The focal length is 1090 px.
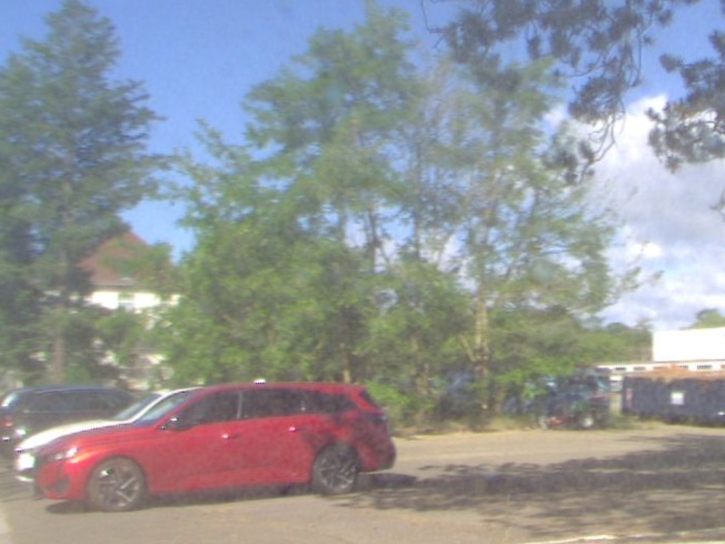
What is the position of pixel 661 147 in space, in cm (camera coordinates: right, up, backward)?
(342, 137, -1239)

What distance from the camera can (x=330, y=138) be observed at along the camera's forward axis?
2686 cm

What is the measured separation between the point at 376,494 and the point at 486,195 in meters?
13.9

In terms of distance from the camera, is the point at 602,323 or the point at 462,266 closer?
the point at 602,323

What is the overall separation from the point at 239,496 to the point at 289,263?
498 inches

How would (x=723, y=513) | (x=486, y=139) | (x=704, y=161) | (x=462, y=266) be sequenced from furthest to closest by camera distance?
1. (x=462, y=266)
2. (x=486, y=139)
3. (x=704, y=161)
4. (x=723, y=513)

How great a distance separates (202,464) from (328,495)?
1.66 meters

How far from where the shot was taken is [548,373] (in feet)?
90.9

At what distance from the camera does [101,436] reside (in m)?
13.2

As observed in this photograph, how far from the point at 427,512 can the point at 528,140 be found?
18.0 m

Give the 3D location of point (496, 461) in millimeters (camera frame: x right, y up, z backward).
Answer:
(2249, -3036, -17971)

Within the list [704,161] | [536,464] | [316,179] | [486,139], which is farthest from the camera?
[486,139]

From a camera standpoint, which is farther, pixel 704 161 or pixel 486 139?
pixel 486 139

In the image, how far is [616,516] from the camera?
1105cm

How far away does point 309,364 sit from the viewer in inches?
975

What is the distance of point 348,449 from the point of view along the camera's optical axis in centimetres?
1411

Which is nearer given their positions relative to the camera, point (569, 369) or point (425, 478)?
point (425, 478)

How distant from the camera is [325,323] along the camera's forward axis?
27.2m

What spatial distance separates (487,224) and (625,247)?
4.05 m

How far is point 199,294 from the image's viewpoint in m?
27.5

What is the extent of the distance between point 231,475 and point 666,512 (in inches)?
212

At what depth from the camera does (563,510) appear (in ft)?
38.3

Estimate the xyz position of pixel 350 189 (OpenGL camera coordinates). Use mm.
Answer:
(-204, 1719, -24363)
